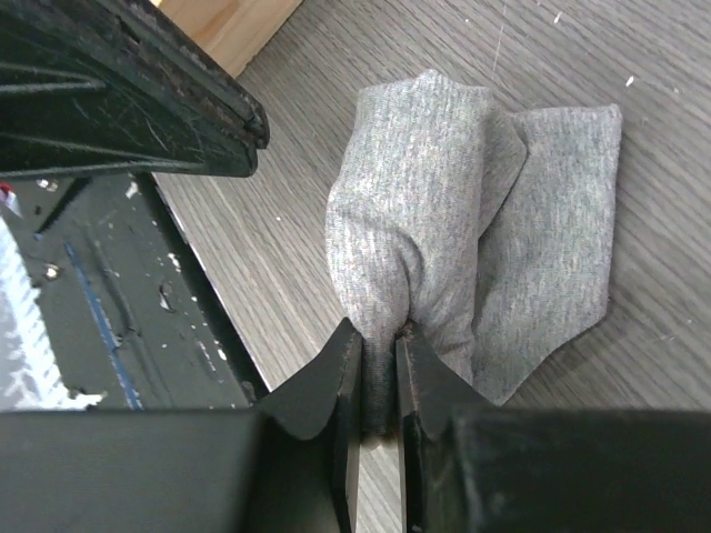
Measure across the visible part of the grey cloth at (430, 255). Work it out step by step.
Actual size ≈ 8.1 cm
Endpoints: (327, 247), (608, 269)
Size in the image = sqrt((608 - 327)^2 + (269 - 247)^2) = 282 px
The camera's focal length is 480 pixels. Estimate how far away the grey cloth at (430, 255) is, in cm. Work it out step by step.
Depth = focal length * actual size / size in the image = 480 * 8.1 / 282 = 13.8 cm
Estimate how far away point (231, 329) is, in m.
0.214
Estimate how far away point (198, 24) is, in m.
0.200
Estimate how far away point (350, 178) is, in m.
0.131
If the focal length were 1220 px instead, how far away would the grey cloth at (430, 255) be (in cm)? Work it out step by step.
Depth = focal length * actual size / size in the image = 1220 * 8.1 / 282 = 35.0 cm
